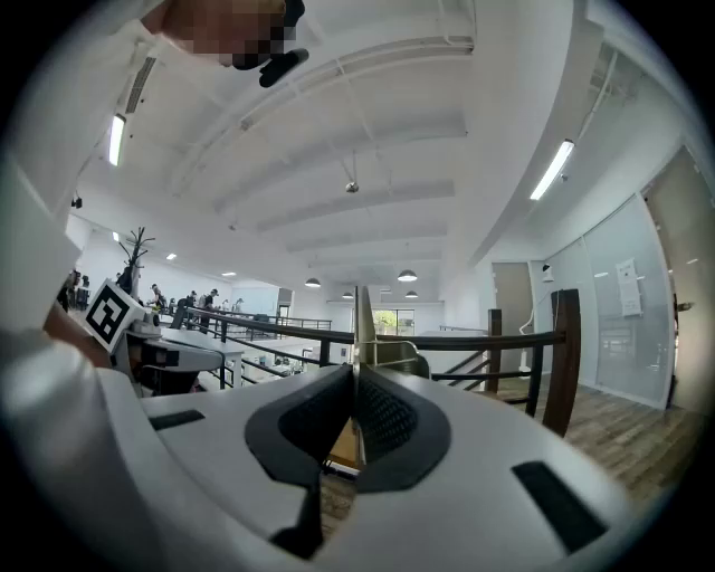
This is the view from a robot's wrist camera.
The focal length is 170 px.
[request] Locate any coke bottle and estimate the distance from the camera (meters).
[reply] I don't see the coke bottle anywhere in the frame.
[request] Find the real distance, not the image one, between the dark railing seen at (479, 342) and the spot at pixel (435, 189).
[reply] Around 3.47 meters, point to point.
[request] How far is the spot at pixel (448, 238) from where the picture was taken?
[reply] Looks like 4.51 meters.
